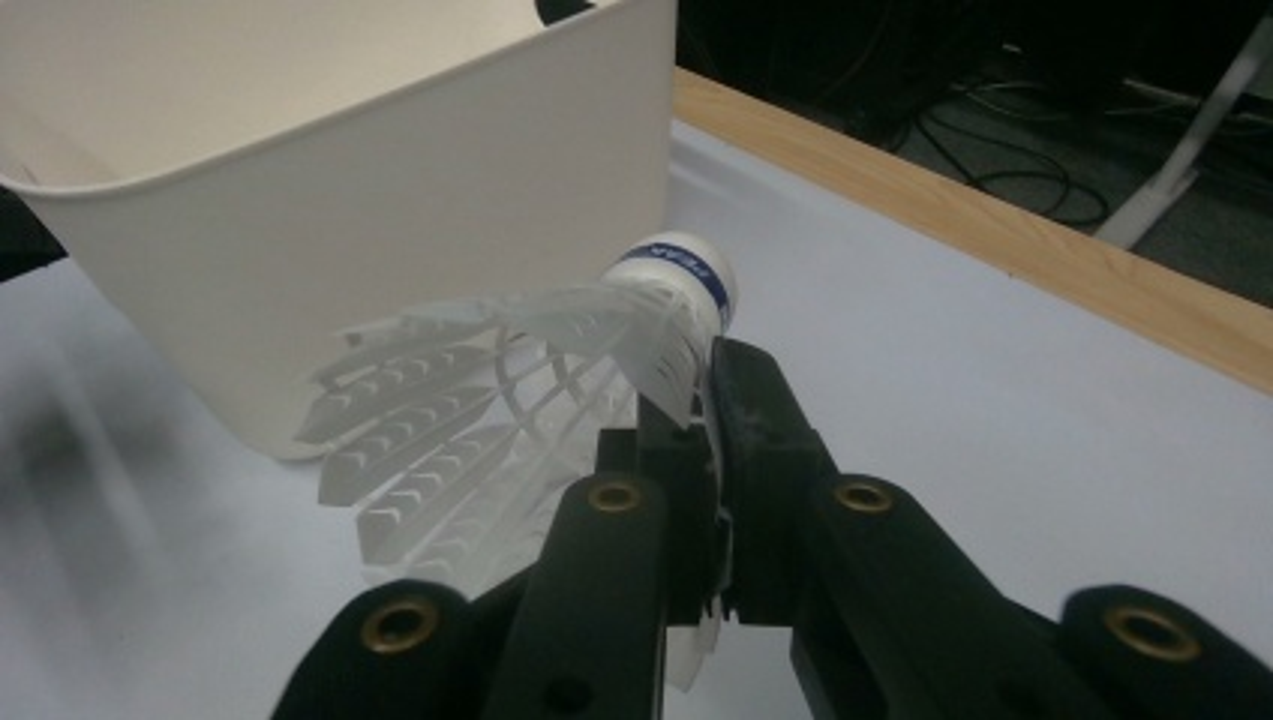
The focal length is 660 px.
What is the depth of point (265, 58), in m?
0.331
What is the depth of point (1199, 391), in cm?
30.0
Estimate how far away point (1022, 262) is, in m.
0.394
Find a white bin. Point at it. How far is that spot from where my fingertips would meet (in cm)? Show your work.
Where the fingertips would meet: at (687, 397), depth ≈ 11.2 cm
White bin: at (298, 166), depth ≈ 19.4 cm
Forward = object depth − fingertip depth = 19.4 − 11.2 = 8.2 cm
Right of the fingertips ≈ -10.9 cm
Down from the fingertips ≈ -6.4 cm
Distance = √(forward² + right² + down²) = √(8.2² + (-10.9)² + (-6.4)²) = 15.1 cm
